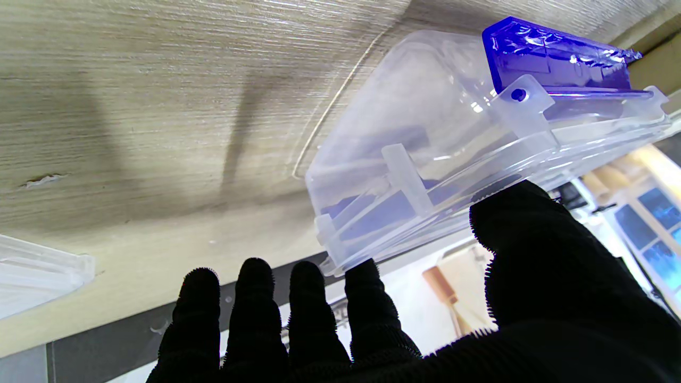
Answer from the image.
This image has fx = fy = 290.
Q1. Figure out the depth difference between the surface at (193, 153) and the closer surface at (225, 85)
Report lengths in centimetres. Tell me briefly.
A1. Roughly 2.7 cm farther from the camera.

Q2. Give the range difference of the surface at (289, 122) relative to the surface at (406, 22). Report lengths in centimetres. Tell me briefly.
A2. by 3.0 cm

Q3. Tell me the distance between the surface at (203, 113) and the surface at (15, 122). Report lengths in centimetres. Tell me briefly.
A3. That's roughly 5.2 cm.

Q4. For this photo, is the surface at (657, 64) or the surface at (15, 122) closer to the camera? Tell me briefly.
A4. The surface at (15, 122).

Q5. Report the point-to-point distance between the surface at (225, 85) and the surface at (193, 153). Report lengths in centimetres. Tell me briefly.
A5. Approximately 4.1 cm.

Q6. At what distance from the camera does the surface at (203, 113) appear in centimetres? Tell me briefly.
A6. It's about 11.0 cm away.

